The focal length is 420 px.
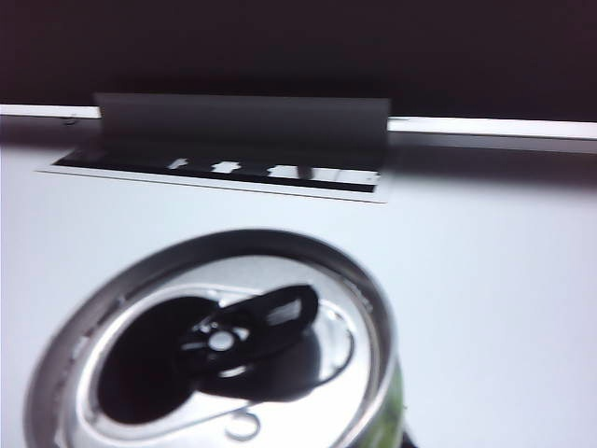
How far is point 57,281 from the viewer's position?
0.31 metres

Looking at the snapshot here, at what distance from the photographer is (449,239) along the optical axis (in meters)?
0.31

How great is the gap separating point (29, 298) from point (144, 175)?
0.591 ft

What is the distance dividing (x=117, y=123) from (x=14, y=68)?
191mm

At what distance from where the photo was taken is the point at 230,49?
0.46 metres

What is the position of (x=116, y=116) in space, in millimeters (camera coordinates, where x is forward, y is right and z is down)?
(515, -227, -129)

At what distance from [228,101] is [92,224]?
0.19 m

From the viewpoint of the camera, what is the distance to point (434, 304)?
0.26 m

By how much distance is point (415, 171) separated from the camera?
40.1 centimetres

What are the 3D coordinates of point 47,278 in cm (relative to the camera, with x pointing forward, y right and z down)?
(31.3, -18.9, 4.1)

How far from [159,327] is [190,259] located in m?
0.06

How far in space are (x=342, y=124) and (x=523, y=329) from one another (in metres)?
0.27

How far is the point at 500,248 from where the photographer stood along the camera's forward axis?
0.975ft

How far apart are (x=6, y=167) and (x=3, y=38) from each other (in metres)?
0.19

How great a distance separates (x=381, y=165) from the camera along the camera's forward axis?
41.3 cm

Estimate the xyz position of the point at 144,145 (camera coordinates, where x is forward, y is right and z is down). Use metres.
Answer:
(0.505, -0.190, -0.092)

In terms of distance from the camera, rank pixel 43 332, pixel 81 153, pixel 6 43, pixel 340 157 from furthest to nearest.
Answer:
pixel 6 43 → pixel 81 153 → pixel 340 157 → pixel 43 332

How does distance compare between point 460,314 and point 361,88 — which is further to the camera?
point 361,88

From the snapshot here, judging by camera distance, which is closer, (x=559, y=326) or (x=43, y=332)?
(x=559, y=326)

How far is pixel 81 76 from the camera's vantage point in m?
0.54

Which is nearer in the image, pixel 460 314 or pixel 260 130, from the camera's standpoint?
pixel 460 314

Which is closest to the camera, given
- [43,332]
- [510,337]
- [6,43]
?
[510,337]

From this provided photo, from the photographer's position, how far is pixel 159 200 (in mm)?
397
